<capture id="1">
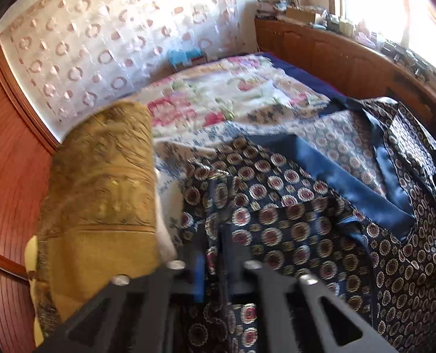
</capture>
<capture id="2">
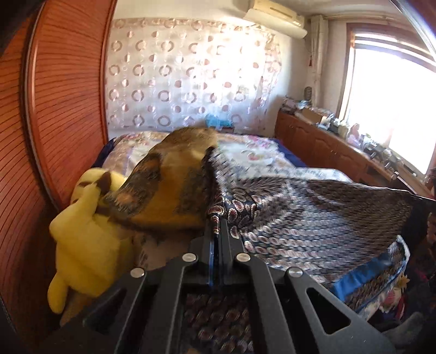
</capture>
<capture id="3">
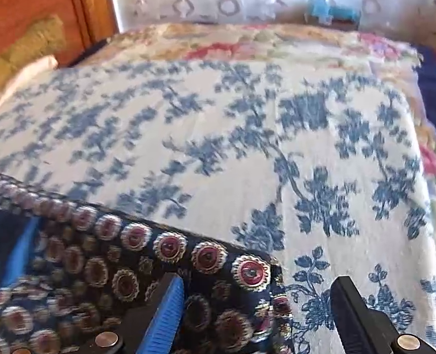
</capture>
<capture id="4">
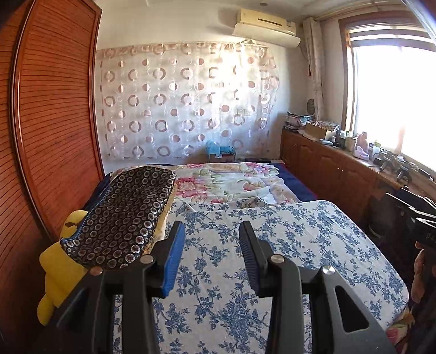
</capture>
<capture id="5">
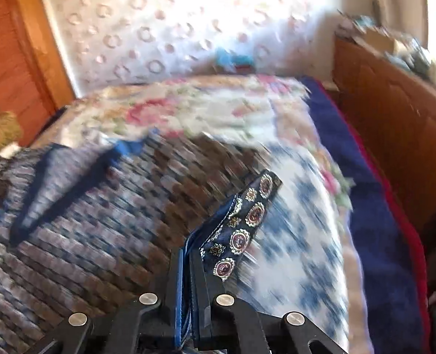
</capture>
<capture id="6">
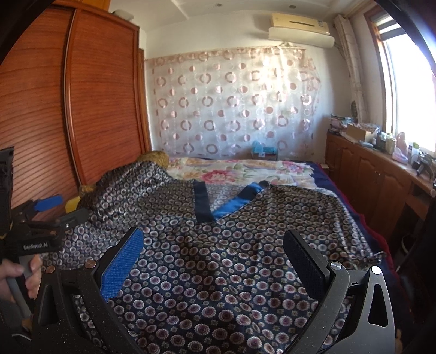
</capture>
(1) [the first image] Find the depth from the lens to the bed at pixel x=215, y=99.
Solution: 0.748 m
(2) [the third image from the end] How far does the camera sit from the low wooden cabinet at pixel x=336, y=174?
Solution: 1.326 m
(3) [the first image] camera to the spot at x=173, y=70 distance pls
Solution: 1.474 m
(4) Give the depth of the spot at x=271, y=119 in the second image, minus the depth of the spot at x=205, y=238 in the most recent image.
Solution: 1.887 m
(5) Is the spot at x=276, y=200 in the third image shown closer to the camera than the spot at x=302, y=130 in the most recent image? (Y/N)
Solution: Y
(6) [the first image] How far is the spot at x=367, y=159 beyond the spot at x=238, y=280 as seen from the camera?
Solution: 0.094 m
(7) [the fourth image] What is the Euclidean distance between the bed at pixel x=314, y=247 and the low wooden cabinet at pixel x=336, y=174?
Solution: 1.299 m
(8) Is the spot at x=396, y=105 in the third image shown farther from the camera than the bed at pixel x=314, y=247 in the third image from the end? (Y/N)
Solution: N
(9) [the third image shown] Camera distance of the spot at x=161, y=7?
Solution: 1.938 m
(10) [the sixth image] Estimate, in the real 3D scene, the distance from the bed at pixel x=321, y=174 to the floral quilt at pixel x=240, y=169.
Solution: 0.657 m
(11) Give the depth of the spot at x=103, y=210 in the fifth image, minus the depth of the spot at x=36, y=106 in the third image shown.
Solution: -0.161 m
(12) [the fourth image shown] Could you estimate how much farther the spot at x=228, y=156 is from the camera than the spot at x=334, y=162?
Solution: 0.610 m
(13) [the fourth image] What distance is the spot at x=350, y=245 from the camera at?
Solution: 0.346 m
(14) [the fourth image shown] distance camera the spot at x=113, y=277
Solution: 0.061 m
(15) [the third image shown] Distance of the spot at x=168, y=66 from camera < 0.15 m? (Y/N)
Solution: N
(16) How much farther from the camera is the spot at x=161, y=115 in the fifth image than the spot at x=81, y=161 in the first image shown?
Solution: 0.806 m
